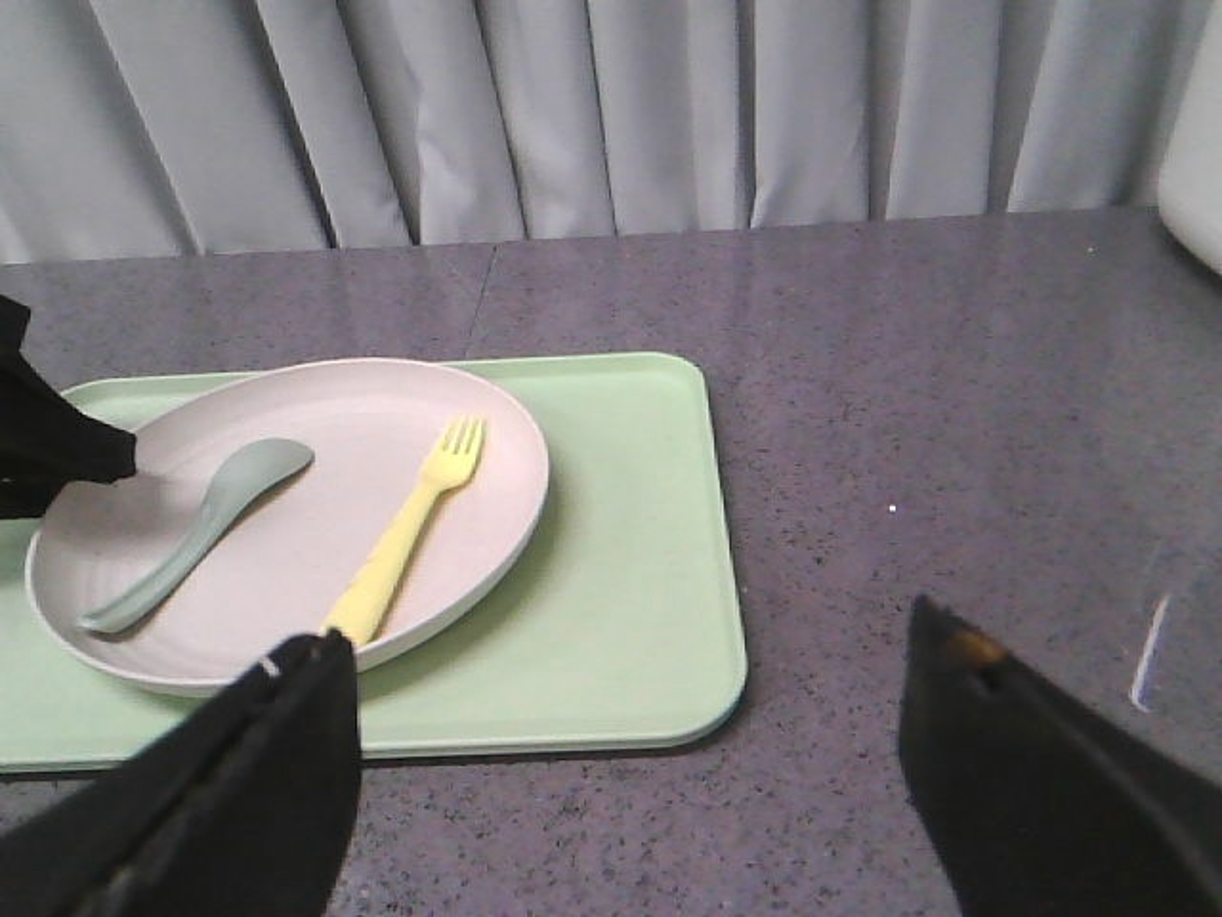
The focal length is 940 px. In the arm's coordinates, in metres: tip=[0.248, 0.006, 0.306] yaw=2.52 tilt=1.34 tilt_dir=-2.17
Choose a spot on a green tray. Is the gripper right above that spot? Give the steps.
Green tray: pixel (604, 644)
Spot straight below the gripper: below the picture
Gap right in the picture ≈ -0.024 m
Gap up in the picture ≈ 0.190 m
Picture right, in the arm's axes = (cos(yaw), sin(yaw)) = (cos(2.52), sin(2.52)) = (-0.813, 0.582)
Picture up, in the arm's axes = (-sin(yaw), cos(yaw)) = (-0.582, -0.813)
Move = gap right × picture right + gap up × picture up = -0.024 × (-0.813, 0.582) + 0.190 × (-0.582, -0.813) = (-0.091, -0.168) m
Target = tip + move = (0.248, 0.006) + (-0.091, -0.168) = (0.157, -0.162) m
Length of the move = √((-0.091)² + (-0.168)²) = 0.191 m
Lined up (within 0.02 m)? 0.191 ≥ 0.02, so no
